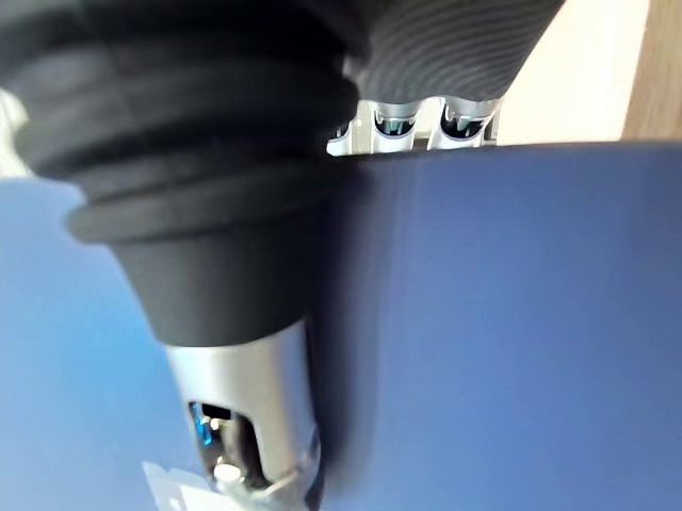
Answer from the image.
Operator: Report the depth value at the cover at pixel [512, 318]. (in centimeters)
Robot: 8.2
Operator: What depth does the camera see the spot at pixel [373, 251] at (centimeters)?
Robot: 8.2
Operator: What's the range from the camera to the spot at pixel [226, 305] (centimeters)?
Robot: 6.6
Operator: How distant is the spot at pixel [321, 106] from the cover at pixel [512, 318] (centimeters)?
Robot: 6.8
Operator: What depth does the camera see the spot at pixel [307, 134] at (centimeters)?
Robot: 6.3
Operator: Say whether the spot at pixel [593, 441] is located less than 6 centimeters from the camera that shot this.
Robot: no
